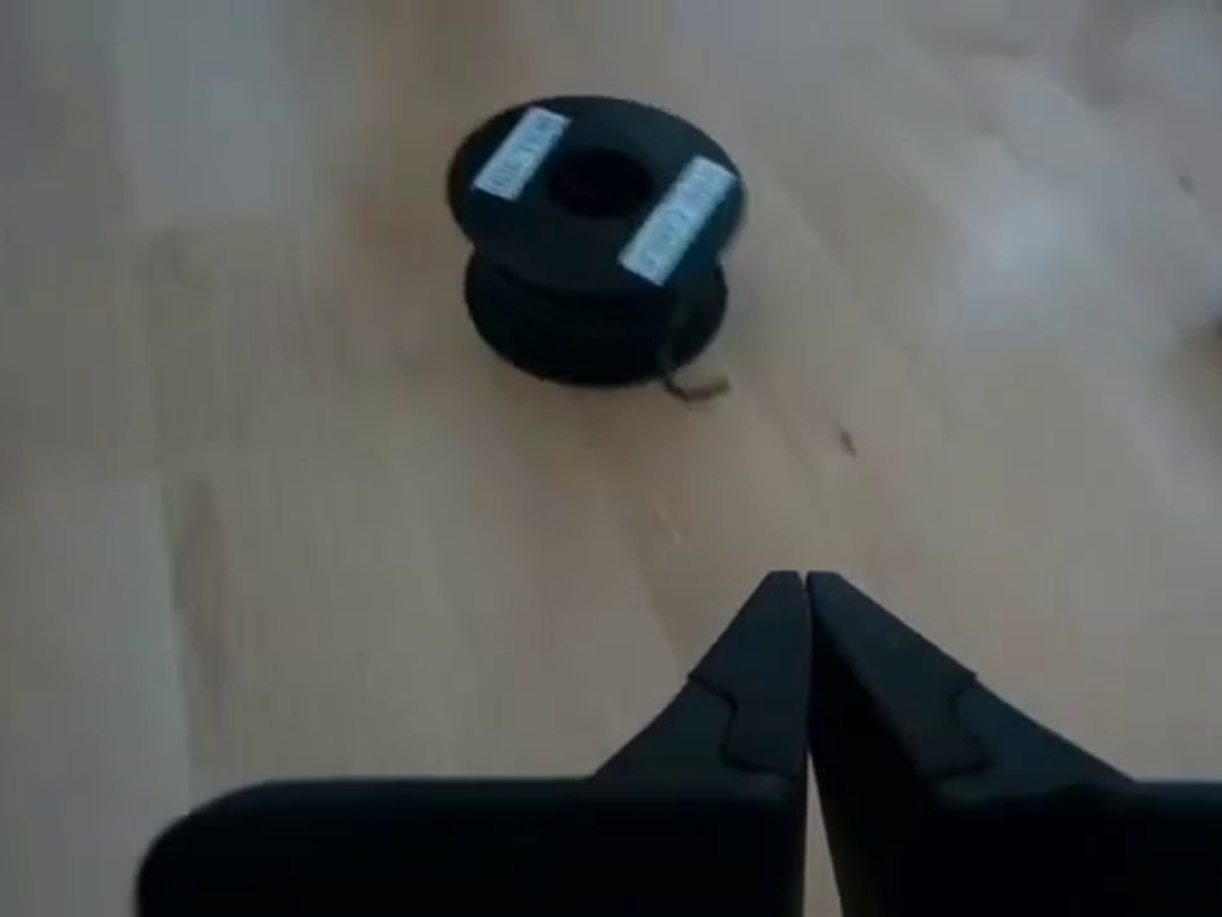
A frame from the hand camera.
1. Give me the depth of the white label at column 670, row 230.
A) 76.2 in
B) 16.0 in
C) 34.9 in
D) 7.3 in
D)
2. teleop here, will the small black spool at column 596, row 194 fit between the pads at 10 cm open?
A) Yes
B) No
A)
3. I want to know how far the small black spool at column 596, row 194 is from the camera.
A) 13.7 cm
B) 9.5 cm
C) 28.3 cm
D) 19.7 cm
D)
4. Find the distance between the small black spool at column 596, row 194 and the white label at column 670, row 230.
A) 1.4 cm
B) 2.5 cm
B)
